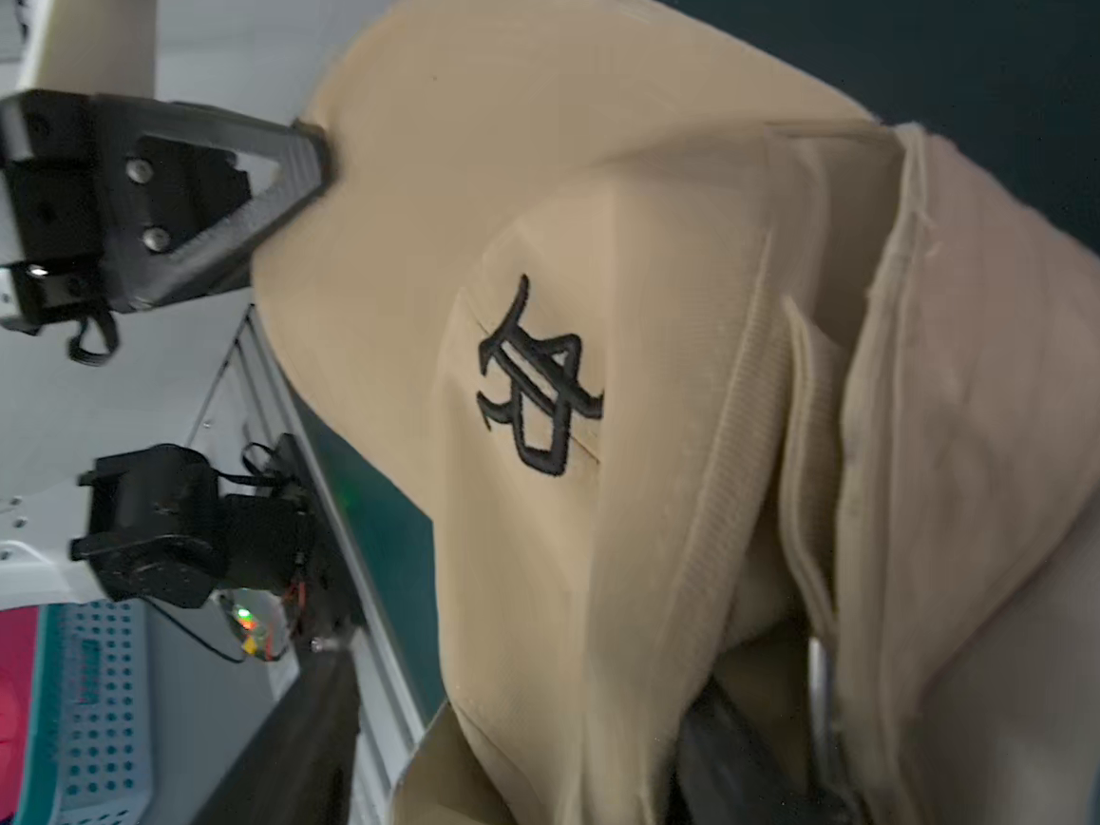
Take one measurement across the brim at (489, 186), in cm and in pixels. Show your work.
Real size ≈ 16.2 cm
Opposite edges: (283, 368), (684, 16)
Apparent size = sqrt((684 - 283)^2 + (368 - 16)^2) = 534 px
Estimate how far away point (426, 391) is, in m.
0.201
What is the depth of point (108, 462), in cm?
39.9
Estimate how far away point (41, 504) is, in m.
0.372
